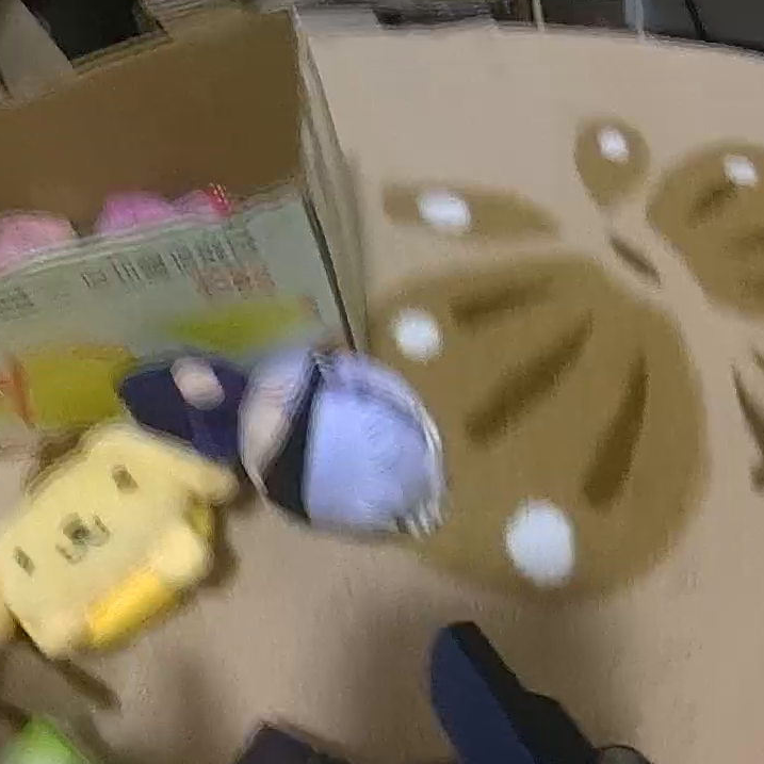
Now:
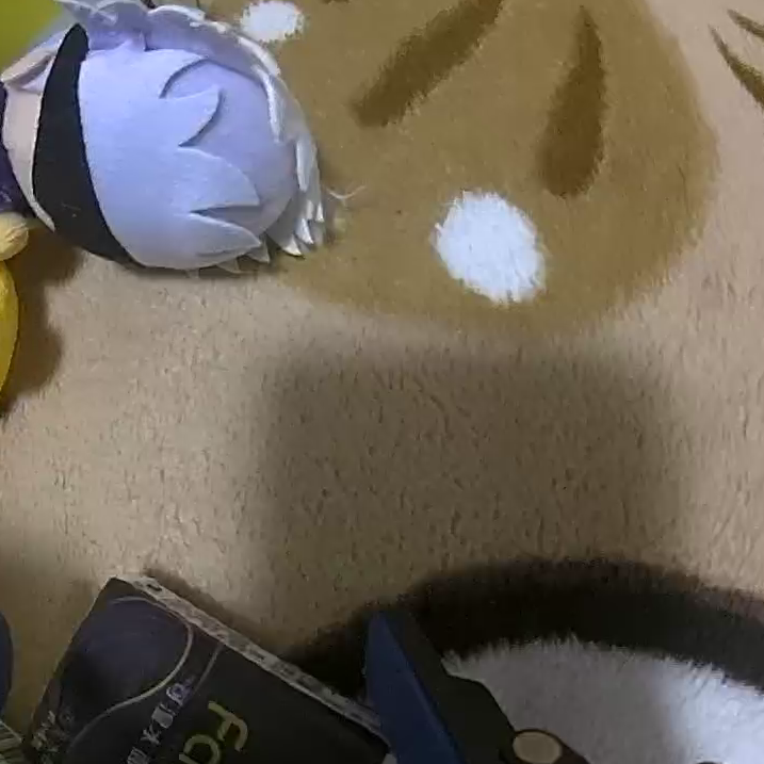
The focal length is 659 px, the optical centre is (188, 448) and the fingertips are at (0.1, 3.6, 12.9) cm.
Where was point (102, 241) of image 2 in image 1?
[293, 508]
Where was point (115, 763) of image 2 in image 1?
out of view
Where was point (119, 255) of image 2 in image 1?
[299, 516]
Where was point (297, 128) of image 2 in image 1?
[437, 461]
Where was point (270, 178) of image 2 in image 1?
[414, 493]
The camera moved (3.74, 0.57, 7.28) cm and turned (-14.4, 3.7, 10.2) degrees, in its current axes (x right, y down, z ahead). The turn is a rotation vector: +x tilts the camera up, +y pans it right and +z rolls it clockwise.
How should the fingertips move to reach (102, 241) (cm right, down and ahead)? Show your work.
Match in image 1: (293, 508)
Lens distortion: small
Without the rotation = (293, 508) rotated by (14.4, -3.7, -10.2) degrees = (245, 326)
Parallax in x = 245 − 102 = 143 px
Pixels from centre = 245 − 188 = 57 px
Depth = (focal length × move right − pixels from centre × move ahead) ÷ parallax = (659 × 3.74 − 57 × 7.28) ÷ 143 = (2464.66 − 414.96) ÷ 143 = 2049.7 ÷ 143 = 14.3 cm
Right of the camera ≈ -1.9 cm
Down from the camera ≈ -4.7 cm
From the fingertips = (right, down, depth) − fingertips = (-1.9, -4.7, 14.3) − (0.1, 3.6, 12.9) = (-2.0, -8.3, 1.4) cm
Is that point where the fingertips would close? no
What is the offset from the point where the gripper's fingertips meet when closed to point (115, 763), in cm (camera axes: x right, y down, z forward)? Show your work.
Match in image 1: out of view, so can't triangulate
Depth ≈ 11.3 cm
Right of the camera ≈ -1.4 cm
Down from the camera ≈ 5.9 cm
From the fingertips = (right, down, depth) − fingertips = (-1.4, 5.9, 11.3) − (0.1, 3.6, 12.9) = (-1.5, 2.3, -1.6) cm
Is that point where the fingertips would close? maybe
